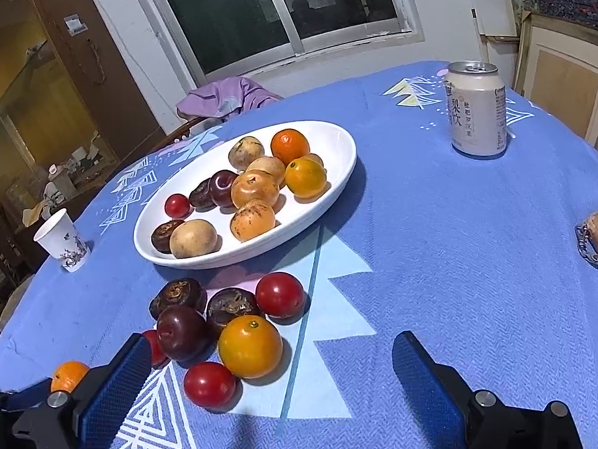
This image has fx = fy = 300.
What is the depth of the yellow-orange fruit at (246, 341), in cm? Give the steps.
Actual size ≈ 3.7 cm
Endpoints: (234, 318), (266, 375)
Size in pixels = sqrt((266 - 234)^2 + (375 - 318)^2) = 65 px
Distance from the camera = focal length * actual size / size in pixels = 300 * 3.7 / 65 = 17.1 cm
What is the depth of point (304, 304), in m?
0.209
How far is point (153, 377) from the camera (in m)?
0.207
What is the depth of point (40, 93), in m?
1.137
